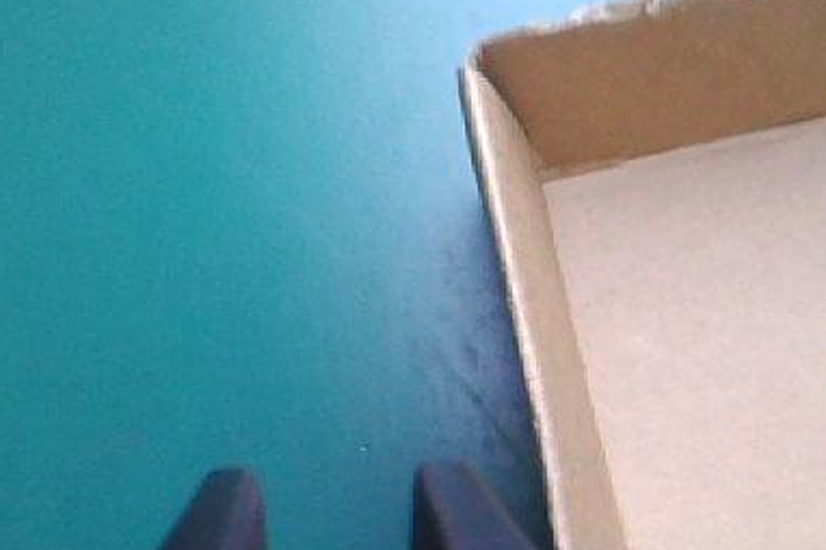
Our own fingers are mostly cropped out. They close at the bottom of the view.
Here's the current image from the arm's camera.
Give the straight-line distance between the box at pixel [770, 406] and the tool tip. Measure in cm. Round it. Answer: Approx. 22 cm.
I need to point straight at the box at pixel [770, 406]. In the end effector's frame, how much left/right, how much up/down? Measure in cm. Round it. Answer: 13 cm right, 7 cm down.
